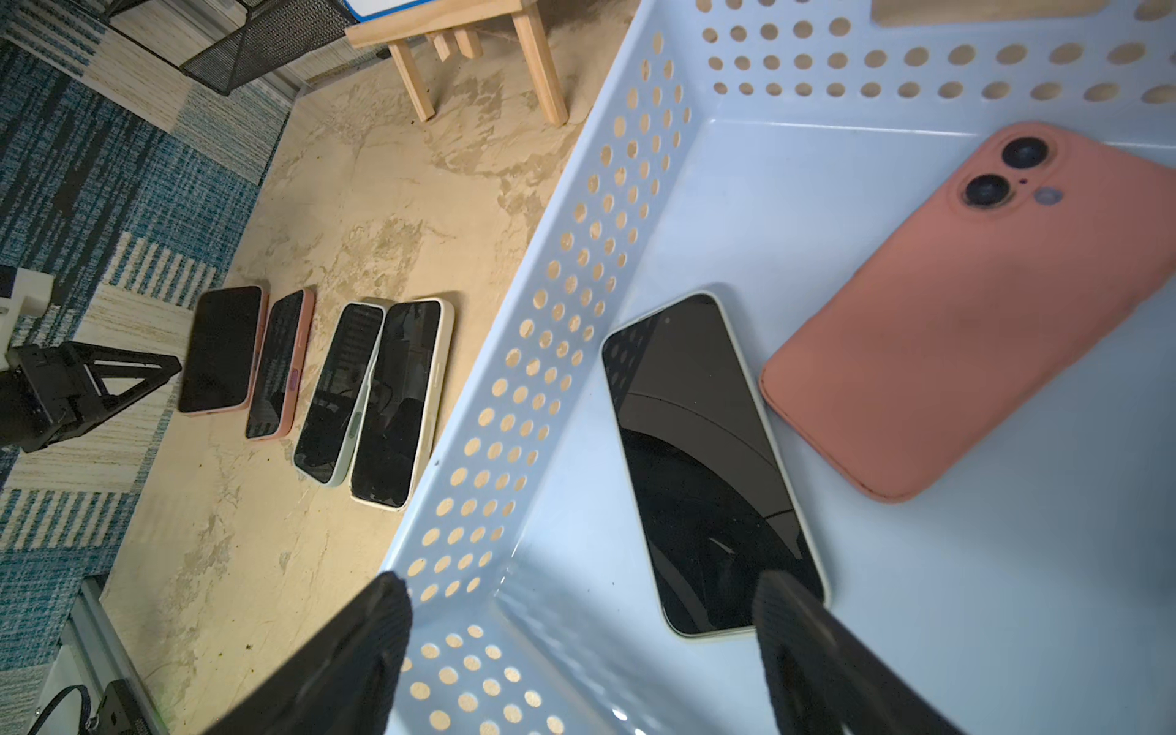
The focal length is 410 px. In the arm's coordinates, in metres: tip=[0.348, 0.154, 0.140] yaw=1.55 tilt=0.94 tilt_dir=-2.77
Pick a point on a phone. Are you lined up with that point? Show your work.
Phone: at (1035, 251)
Where the gripper would land if lowered straight down: (701, 571)
Gap right in the picture ≈ 0.143 m
Gap up in the picture ≈ 0.111 m
Picture right, in the arm's axes = (cos(yaw), sin(yaw)) = (cos(1.55), sin(1.55)) = (0.021, 1.000)
Picture up, in the arm's axes = (-sin(yaw), cos(yaw)) = (-1.000, 0.021)
Move = gap right × picture right + gap up × picture up = 0.143 × (0.021, 1.000) + 0.111 × (-1.000, 0.021) = (-0.108, 0.145) m
Target = tip + move = (0.348, 0.154) + (-0.108, 0.145) = (0.240, 0.299) m
Length of the move = √((-0.108)² + 0.145²) = 0.181 m
Lined up (within 0.02 m)? 0.181 ≥ 0.02, so no
